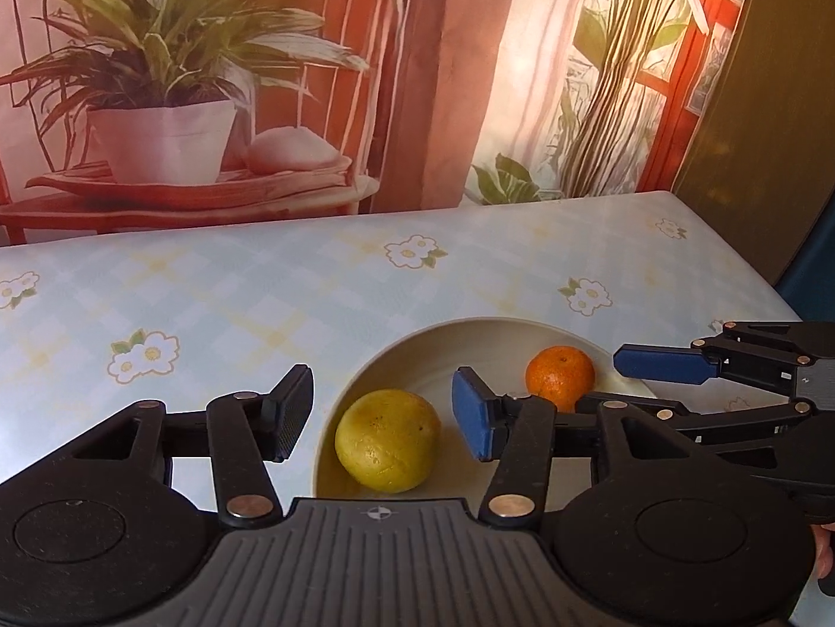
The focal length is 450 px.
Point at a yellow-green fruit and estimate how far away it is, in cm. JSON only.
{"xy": [387, 435], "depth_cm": 16.8}
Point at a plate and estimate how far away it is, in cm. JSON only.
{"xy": [420, 365], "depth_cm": 22.9}
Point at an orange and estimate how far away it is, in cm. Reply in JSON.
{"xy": [562, 373], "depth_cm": 21.4}
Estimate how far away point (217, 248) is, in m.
0.31
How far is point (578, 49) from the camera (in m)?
0.41
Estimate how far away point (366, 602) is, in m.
0.04
